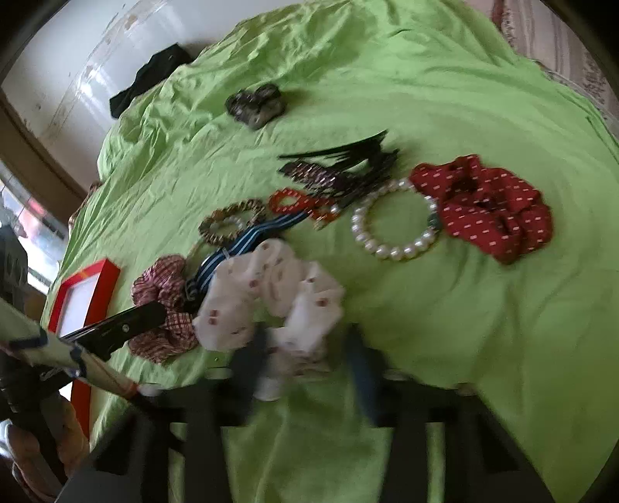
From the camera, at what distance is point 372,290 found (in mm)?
137

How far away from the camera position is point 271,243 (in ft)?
0.468

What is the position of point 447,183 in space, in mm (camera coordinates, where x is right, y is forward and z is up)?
(85, 117, 49)

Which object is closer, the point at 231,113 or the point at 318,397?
the point at 318,397

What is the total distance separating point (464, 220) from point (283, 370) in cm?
12.1

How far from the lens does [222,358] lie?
0.485ft

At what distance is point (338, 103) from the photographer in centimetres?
27.3

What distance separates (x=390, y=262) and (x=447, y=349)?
0.064 metres

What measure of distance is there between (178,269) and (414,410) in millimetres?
199

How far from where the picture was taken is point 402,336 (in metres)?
0.115

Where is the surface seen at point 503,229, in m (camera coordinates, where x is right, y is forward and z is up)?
(0.103, 0.090, 0.019)

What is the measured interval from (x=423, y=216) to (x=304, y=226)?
0.090 meters

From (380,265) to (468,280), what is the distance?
0.185 ft

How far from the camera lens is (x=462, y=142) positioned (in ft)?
0.531

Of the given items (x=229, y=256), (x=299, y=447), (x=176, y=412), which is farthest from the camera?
(x=229, y=256)

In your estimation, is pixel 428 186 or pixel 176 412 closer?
pixel 176 412

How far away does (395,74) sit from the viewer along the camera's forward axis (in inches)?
9.85

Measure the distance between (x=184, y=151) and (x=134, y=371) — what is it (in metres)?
0.399

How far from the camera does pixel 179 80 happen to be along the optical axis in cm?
36.0

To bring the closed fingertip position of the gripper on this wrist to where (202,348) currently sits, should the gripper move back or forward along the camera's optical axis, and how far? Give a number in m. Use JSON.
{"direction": "forward", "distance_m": 0.028}

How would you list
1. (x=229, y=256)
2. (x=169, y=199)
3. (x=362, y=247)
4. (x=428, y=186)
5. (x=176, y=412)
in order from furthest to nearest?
(x=169, y=199) > (x=229, y=256) > (x=362, y=247) > (x=428, y=186) > (x=176, y=412)

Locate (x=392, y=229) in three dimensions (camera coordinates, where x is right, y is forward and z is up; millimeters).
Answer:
(59, 153, 25)

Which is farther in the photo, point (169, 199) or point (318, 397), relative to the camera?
point (169, 199)

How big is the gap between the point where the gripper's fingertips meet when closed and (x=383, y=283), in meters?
0.053

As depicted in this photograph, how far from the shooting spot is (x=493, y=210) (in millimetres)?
101

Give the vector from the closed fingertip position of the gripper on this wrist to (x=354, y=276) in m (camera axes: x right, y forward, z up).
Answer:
(0.029, 0.017, 0.030)

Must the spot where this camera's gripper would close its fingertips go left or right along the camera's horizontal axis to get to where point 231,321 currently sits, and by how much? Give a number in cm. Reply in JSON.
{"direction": "left", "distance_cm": 4.0}
